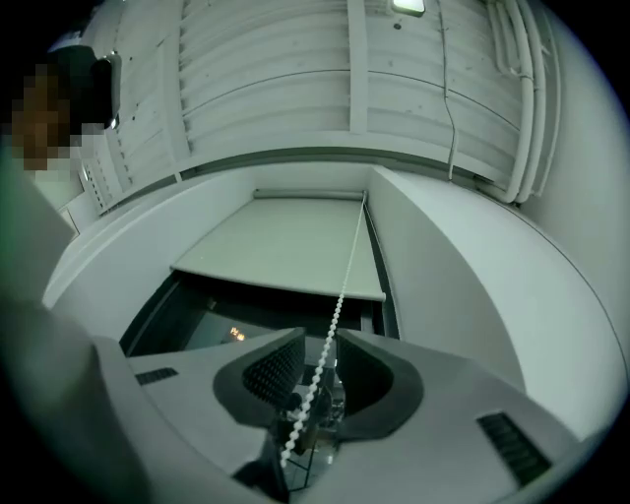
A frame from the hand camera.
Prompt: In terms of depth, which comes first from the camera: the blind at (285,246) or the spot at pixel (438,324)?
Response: Going with the spot at pixel (438,324).

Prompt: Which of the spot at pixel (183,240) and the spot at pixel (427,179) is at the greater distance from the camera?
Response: It would be the spot at pixel (427,179).

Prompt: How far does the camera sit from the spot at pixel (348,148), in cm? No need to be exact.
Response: About 96 cm from the camera.

